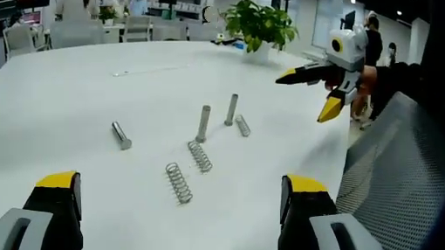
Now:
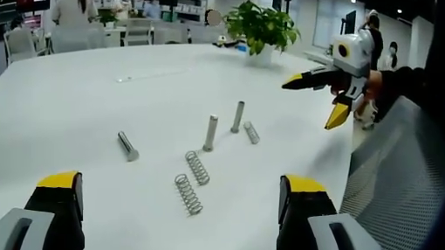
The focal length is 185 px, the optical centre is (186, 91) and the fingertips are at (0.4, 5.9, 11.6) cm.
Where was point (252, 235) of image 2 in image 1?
[250, 232]
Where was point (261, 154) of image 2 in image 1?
[254, 147]
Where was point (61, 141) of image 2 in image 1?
[57, 132]
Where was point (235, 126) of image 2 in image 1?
[228, 119]
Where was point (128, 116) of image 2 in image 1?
[123, 109]
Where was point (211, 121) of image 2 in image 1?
[204, 112]
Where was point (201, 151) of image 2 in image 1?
[196, 142]
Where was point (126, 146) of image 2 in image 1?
[119, 135]
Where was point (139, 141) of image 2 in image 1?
[132, 132]
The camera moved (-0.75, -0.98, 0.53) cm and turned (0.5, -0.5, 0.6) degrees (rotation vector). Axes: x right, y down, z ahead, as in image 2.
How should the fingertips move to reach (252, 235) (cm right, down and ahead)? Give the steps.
Same point in image 1: (250, 232)
Lens distortion: too large to triangulate
Estimated depth: about 13.8 cm
Right of the camera: about 6.8 cm
Down from the camera: about 14.8 cm
Offset = (right, down, depth) - fingertips = (6.8, 14.8, 13.8) - (0.4, 5.9, 11.6) = (6.4, 8.9, 2.2) cm
Between the fingers? no
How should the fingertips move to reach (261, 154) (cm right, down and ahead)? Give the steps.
Same point in image 1: (254, 147)
Lens distortion: too large to triangulate
Estimated depth: about 26.8 cm
Right of the camera: about 12.1 cm
Down from the camera: about 10.1 cm
Offset = (right, down, depth) - fingertips = (12.1, 10.1, 26.8) - (0.4, 5.9, 11.6) = (11.7, 4.2, 15.2) cm
Between the fingers? no
